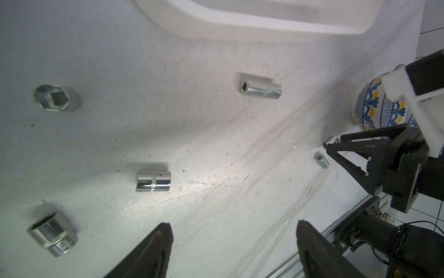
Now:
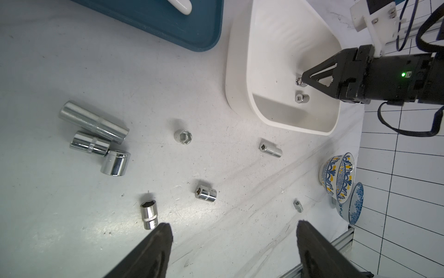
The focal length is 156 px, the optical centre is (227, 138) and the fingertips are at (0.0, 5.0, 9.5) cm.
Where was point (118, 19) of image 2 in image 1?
out of view
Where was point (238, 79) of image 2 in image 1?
out of view
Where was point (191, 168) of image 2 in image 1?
[116, 148]
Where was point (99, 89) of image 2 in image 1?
out of view
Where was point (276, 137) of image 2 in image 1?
[270, 67]
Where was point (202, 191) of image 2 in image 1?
[139, 181]
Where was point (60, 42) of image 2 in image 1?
out of view
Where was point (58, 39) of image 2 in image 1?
out of view
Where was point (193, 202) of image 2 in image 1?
[140, 196]
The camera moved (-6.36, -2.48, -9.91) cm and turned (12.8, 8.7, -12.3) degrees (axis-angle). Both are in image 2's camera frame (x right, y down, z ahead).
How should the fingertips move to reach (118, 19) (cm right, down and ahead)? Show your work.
Same point in image 1: out of view, so can't triangulate
Depth by eye ~ 14.0 cm
Right of the camera ~ -9.9 cm
Down from the camera ~ -10.1 cm
From the fingertips = (right, down, depth) - fingertips = (-9.9, -10.1, 14.0) - (0.0, 5.0, 9.5) = (-9.9, -15.1, 4.5) cm
Would the fingertips close on that exact spot? no
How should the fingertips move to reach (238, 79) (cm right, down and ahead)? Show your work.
Same point in image 1: out of view, so can't triangulate
Depth by eye ~ 17.7 cm
Right of the camera ~ 1.2 cm
Down from the camera ~ -6.3 cm
From the fingertips = (right, down, depth) - fingertips = (1.2, -6.3, 17.7) - (0.0, 5.0, 9.5) = (1.2, -11.3, 8.2) cm
Would the fingertips close on that exact spot? no
